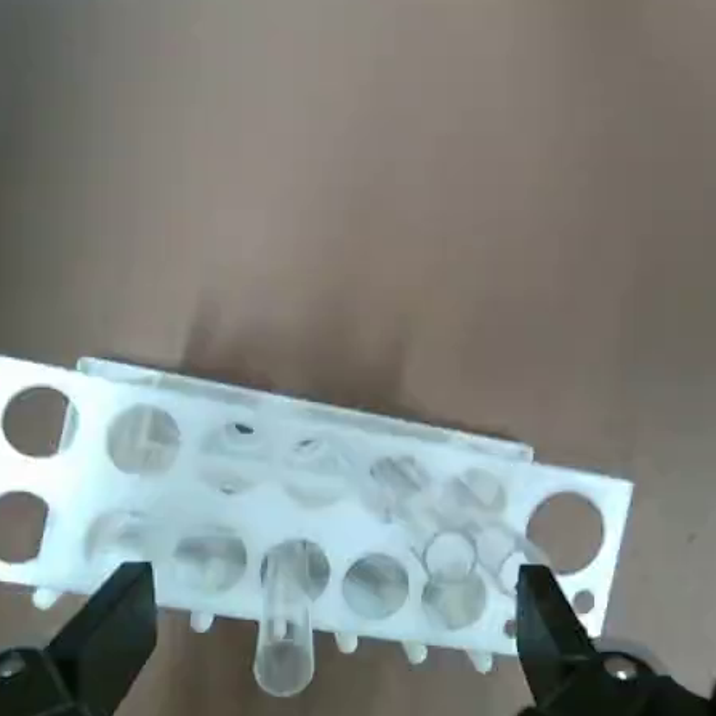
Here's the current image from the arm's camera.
forward fingertip travel left to the test tube at x=282, y=667 (cm):
0.6
gripper-frame in-plane gripper move to the test tube at x=282, y=667 (cm; count right and up as positive):
[-1.6, -3.0]
